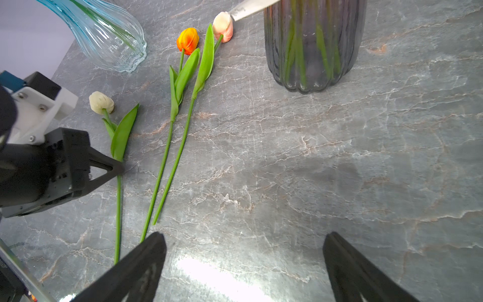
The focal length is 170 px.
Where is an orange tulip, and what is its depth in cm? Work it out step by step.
Position in the image: (187, 42)
Edges: (183, 49), (195, 28)
Size in pixels = sqrt((195 - 183)**2 + (49 - 28)**2) = 24 px
Actual size ~ 4.3 cm
Depth = focal length * actual size / size in pixels = 170 * 4.3 / 24 = 30.5 cm
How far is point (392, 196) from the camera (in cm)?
15.7
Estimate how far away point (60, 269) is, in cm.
25.9
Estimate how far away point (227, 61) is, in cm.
28.1
